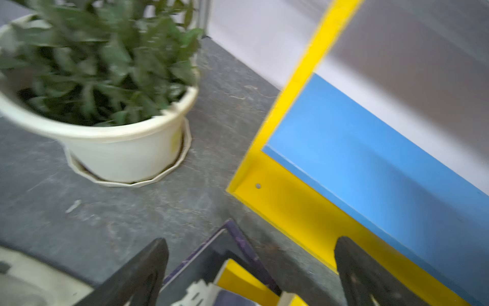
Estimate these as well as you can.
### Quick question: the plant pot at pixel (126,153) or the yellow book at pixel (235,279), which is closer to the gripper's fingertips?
The yellow book.

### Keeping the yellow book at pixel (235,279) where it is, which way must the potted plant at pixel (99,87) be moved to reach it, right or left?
Right.

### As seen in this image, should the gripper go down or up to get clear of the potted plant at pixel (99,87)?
Down.

